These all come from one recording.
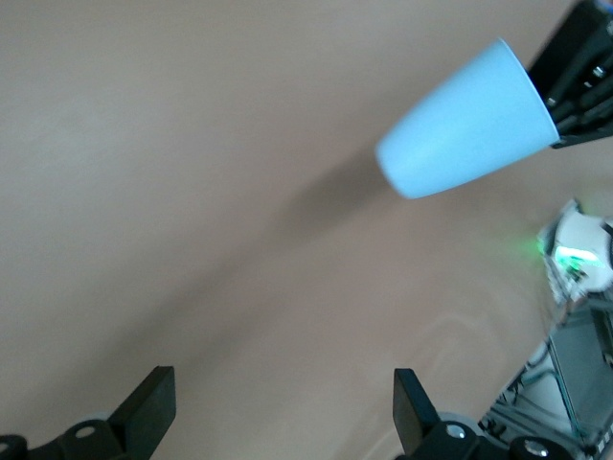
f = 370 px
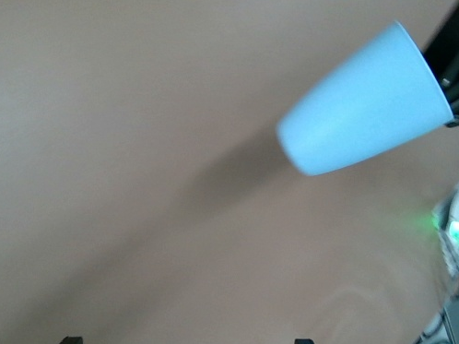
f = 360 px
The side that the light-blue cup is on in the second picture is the right.
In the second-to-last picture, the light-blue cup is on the right.
